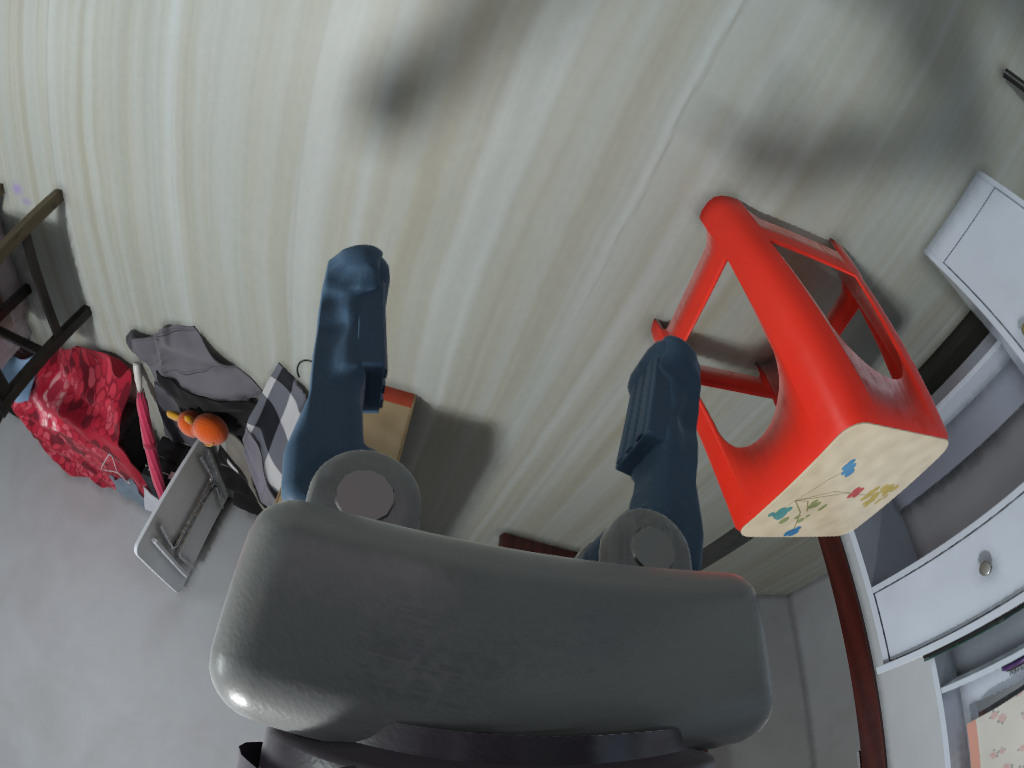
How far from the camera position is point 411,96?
2.003 feet

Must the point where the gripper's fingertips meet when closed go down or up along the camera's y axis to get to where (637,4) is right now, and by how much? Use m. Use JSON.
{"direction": "up", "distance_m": 0.557}

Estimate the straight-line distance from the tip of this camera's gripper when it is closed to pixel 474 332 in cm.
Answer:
85.1

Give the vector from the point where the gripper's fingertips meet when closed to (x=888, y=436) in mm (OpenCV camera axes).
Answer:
(453, 81, 277)

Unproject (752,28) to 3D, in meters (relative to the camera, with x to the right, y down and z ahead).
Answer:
(0.384, -0.568, 0.473)

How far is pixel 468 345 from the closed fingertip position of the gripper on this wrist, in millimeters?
877

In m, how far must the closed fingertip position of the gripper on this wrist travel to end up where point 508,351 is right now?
0.877

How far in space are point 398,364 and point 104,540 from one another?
1676 mm

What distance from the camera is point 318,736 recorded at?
0.103 ft

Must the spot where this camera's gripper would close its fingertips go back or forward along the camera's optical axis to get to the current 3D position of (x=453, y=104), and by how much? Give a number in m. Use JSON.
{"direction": "forward", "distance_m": 0.500}

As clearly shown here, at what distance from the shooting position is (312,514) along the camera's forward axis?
0.149 ft

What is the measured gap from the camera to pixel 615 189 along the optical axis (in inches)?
28.13

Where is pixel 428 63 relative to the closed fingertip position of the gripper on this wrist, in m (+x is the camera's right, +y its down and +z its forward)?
(-0.135, -0.492, 0.448)

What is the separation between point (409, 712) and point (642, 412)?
0.277 ft

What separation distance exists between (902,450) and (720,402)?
0.661 m

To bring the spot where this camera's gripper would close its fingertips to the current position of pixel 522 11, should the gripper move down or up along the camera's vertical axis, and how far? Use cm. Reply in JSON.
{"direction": "up", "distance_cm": 54.5}

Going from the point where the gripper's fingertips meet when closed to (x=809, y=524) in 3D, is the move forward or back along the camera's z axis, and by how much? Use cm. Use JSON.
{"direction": "forward", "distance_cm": 42.8}

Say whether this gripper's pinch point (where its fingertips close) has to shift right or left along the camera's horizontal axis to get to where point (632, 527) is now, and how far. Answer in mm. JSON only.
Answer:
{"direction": "right", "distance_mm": 19}

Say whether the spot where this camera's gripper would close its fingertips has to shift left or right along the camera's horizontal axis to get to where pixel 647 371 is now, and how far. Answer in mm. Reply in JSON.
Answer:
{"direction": "right", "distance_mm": 35}

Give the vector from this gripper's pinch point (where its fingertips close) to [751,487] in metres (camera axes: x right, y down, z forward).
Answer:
(0.329, 0.161, 0.420)
